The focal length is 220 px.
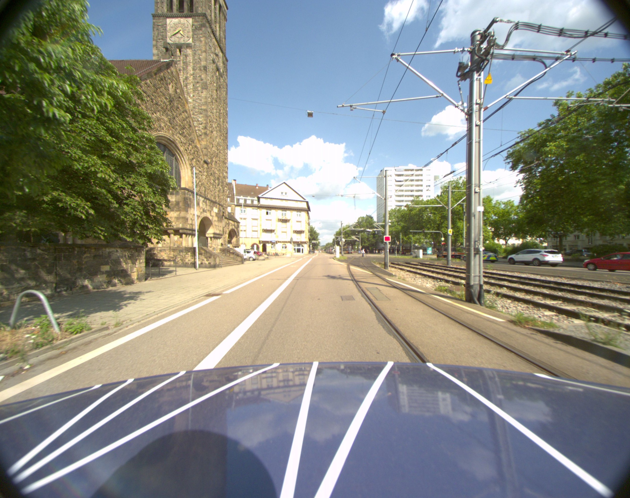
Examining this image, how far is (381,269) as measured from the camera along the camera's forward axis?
17.7 m

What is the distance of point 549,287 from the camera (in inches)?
405

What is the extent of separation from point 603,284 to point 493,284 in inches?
172

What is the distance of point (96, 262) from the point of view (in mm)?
8377

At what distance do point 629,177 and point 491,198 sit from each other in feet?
172

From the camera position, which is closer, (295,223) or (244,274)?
(244,274)

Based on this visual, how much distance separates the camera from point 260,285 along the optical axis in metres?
10.7

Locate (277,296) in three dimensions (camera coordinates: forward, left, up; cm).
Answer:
(803, 140, -163)

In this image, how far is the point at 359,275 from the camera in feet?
43.1

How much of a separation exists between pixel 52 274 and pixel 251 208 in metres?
64.1

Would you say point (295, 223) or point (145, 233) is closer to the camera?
point (145, 233)

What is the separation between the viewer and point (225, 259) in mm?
23653

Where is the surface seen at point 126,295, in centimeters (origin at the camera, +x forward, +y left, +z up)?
(824, 707, -162)

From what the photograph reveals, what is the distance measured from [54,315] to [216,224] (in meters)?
19.6

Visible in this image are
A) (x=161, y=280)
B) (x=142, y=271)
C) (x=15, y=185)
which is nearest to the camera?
(x=15, y=185)

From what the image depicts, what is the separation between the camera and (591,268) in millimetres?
16632

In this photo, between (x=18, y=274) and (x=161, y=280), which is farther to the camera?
(x=161, y=280)

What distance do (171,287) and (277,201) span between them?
64589 mm

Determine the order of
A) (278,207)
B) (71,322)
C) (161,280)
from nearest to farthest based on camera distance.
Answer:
(71,322) < (161,280) < (278,207)

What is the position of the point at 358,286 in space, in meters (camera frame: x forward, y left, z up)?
(9.73, -1.84, -1.53)

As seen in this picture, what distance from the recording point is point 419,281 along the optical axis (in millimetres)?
11899

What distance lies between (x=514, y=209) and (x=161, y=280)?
96523 mm

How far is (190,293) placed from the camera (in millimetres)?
8848
